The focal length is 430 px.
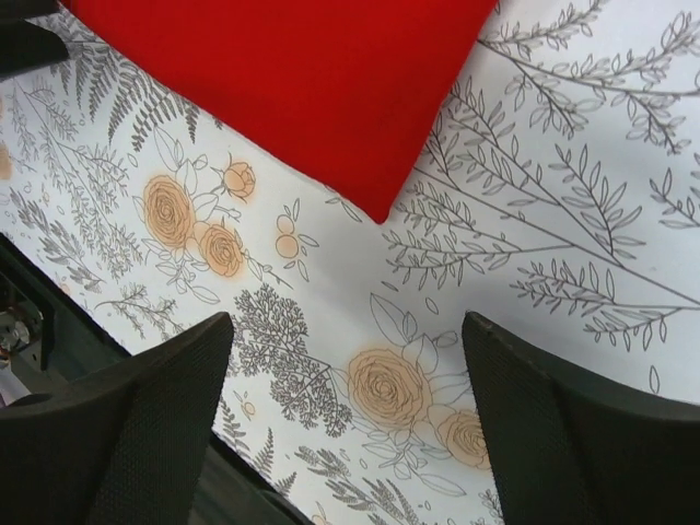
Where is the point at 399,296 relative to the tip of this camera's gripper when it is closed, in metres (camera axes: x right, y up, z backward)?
(0.021, 0.007, -0.025)

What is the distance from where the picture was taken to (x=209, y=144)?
203 mm

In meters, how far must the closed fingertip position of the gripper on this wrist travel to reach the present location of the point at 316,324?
0.05

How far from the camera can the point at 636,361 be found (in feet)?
0.45

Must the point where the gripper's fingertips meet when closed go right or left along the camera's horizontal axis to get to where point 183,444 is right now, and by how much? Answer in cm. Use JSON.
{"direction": "left", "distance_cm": 4.1}

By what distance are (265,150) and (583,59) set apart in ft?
0.40

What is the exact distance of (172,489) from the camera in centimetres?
10.2

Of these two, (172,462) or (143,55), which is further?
(143,55)

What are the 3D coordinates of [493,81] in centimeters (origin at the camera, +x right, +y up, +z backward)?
(4.6, 6.0, -13.7)

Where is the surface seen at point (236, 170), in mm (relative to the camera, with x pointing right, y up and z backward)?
(-53, 45, -199)

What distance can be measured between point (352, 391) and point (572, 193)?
12.4 centimetres

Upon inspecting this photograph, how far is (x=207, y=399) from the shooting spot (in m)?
0.12

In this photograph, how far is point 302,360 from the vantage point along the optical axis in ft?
0.69

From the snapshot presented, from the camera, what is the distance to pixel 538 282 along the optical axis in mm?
147

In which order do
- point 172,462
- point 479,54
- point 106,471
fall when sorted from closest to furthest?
point 106,471 → point 172,462 → point 479,54

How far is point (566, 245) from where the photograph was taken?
0.458 ft

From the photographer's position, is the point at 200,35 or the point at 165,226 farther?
the point at 165,226

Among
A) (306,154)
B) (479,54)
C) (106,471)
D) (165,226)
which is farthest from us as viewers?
(165,226)

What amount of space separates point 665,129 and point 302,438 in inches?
7.92

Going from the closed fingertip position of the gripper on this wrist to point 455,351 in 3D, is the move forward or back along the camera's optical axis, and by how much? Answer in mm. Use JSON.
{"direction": "forward", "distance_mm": 19}

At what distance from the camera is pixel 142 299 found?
0.26 m

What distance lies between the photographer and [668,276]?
0.13 meters

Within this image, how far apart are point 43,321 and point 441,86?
0.34m

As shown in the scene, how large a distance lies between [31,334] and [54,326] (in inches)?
1.00

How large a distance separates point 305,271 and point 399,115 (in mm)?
80

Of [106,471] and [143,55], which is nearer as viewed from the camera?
[106,471]

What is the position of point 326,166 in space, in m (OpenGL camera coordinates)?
(-0.009, 0.039, -0.168)
